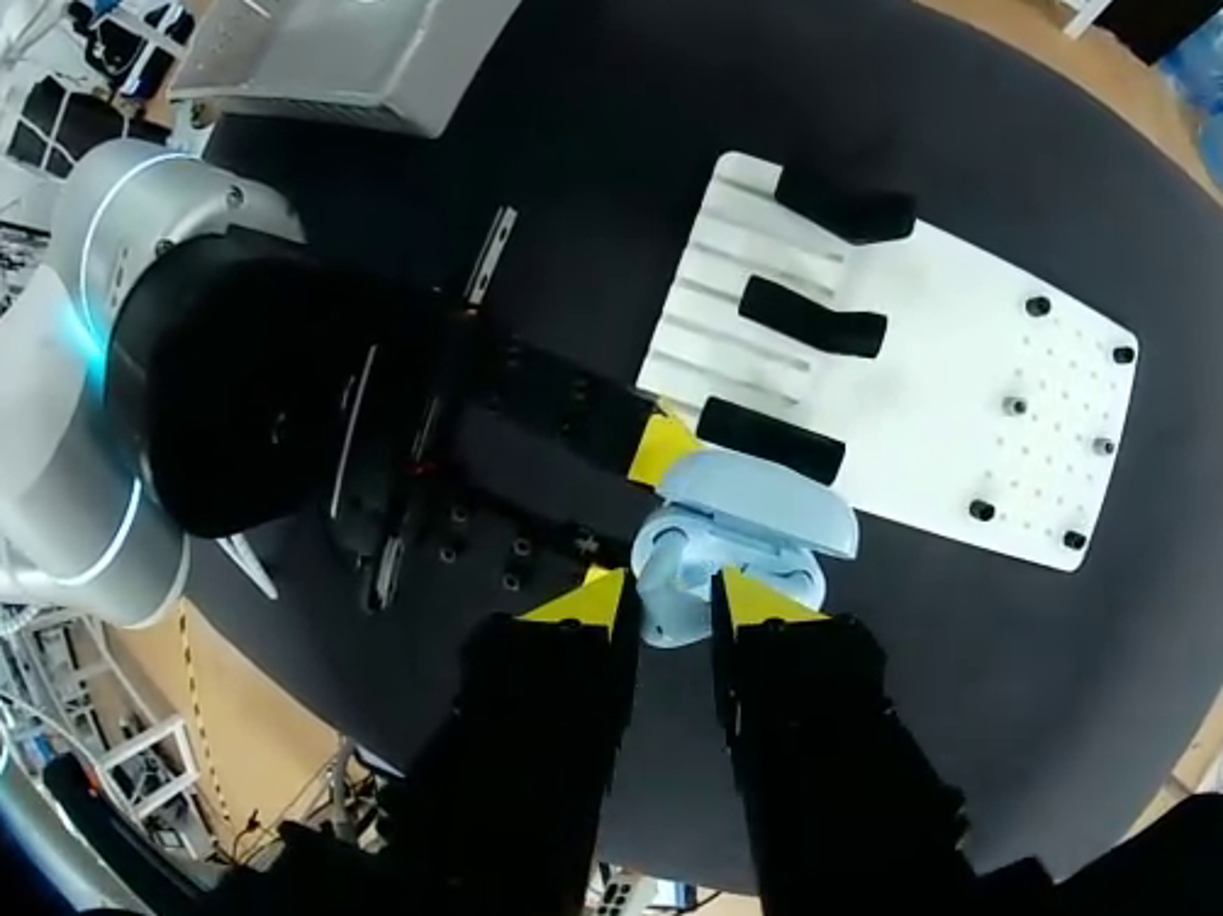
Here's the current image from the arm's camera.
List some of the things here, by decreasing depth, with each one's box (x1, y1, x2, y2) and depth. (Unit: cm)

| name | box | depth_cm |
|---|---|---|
| white perforated board | [638, 153, 1138, 570] | 25.0 |
| black plastic block | [738, 275, 887, 358] | 23.3 |
| black plastic block | [697, 397, 845, 485] | 23.2 |
| black plastic block | [775, 163, 916, 246] | 23.0 |

